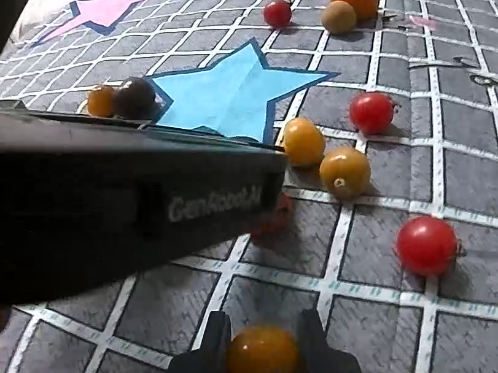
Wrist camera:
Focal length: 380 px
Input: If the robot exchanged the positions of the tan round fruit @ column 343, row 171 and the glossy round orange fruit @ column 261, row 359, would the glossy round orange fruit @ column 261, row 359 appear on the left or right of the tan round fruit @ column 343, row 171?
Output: right
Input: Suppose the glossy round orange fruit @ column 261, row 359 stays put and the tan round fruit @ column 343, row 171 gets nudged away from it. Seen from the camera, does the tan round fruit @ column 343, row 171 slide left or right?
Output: right
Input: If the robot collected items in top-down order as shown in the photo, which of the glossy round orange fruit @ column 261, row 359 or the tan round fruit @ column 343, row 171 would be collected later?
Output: the glossy round orange fruit
